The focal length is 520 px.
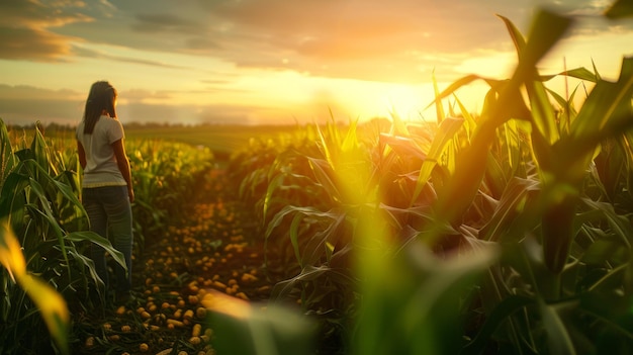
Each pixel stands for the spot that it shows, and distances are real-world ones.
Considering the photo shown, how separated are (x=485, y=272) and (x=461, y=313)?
116 mm

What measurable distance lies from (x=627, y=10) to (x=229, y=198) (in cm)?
999

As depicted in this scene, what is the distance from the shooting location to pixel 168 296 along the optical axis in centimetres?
387

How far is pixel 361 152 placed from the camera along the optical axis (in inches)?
93.7

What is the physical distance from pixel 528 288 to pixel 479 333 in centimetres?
22

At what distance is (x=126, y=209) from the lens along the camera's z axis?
3863mm

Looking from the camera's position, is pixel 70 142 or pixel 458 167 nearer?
pixel 458 167

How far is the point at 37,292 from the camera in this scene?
118 centimetres

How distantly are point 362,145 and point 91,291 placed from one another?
6.65 ft

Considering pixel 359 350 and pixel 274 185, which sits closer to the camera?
pixel 359 350

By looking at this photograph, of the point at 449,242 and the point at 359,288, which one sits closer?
the point at 449,242

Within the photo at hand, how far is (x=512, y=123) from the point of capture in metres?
1.70

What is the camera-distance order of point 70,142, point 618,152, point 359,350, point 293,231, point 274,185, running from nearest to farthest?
point 359,350
point 618,152
point 293,231
point 274,185
point 70,142

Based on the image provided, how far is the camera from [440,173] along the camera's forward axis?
1.48 m

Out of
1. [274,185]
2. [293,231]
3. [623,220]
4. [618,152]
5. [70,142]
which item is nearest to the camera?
[623,220]

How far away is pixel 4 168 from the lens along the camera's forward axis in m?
2.37

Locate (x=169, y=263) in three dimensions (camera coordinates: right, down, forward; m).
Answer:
(-1.35, 0.79, 4.73)

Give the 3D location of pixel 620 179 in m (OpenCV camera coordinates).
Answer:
(0.95, 0.01, 1.61)

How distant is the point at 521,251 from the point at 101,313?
10.1 feet

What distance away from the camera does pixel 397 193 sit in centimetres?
183

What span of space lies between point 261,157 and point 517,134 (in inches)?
215

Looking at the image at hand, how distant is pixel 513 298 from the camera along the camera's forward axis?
35.1 inches

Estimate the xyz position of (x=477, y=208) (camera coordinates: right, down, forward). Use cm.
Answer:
(50, 10, 159)
